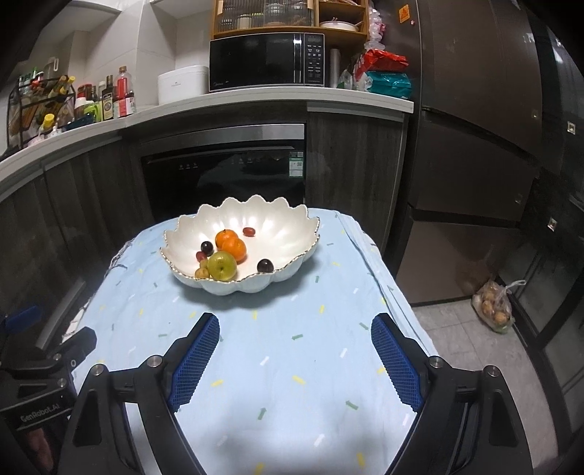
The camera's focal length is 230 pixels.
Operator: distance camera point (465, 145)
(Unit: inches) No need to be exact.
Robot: 20 inches
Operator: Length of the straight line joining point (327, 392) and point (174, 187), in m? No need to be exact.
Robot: 0.77 metres
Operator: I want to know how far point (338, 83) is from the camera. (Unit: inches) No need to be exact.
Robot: 31 inches
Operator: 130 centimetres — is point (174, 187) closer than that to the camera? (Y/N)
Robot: Y
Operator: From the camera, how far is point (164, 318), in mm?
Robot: 288 millimetres
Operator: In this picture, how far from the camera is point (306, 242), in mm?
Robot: 391 millimetres
